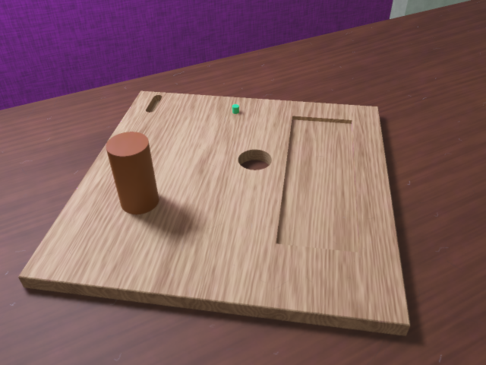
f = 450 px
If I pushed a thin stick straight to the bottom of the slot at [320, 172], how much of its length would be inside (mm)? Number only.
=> 4
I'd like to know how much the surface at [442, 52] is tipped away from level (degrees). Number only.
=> 0
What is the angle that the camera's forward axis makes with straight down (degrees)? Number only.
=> 50
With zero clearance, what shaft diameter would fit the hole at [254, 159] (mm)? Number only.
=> 25
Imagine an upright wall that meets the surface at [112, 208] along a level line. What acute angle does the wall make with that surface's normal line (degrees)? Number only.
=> 0
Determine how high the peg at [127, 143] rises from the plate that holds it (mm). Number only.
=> 47
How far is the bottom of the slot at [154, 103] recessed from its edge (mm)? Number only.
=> 6
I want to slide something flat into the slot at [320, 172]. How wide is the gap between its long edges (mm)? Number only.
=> 49
